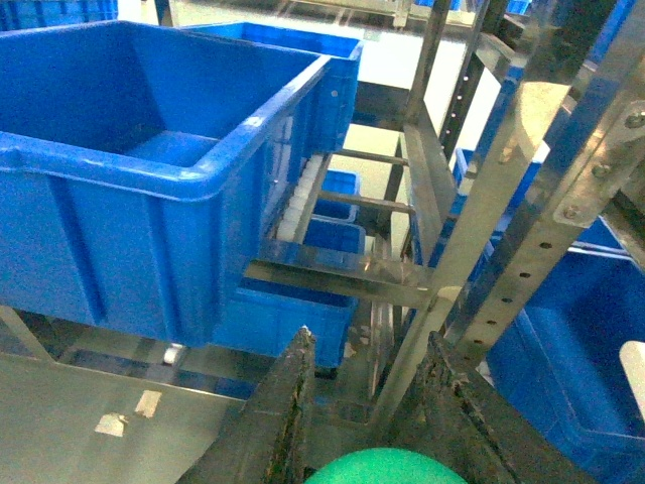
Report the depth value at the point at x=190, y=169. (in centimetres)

The camera is 25 centimetres from the point at x=190, y=169.

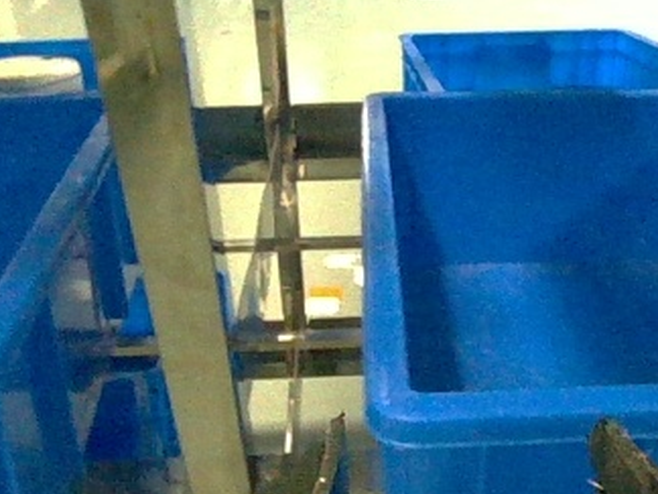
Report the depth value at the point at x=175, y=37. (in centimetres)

The camera is 36 centimetres from the point at x=175, y=37.

